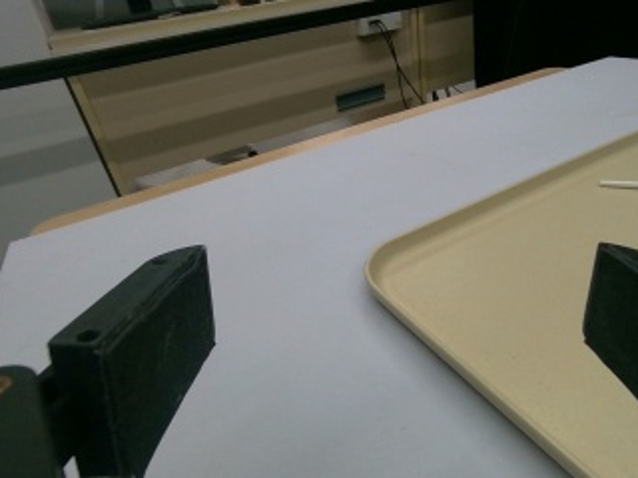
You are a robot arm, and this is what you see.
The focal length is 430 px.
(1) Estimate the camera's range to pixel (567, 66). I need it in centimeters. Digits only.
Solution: 113.9
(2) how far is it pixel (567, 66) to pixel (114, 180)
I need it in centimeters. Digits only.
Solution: 135.7
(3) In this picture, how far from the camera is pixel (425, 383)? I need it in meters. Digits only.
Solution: 0.188
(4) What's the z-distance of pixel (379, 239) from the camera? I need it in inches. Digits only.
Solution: 11.7
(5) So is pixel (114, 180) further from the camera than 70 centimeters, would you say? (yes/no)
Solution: yes
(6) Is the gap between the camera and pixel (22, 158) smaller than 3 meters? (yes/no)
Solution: yes
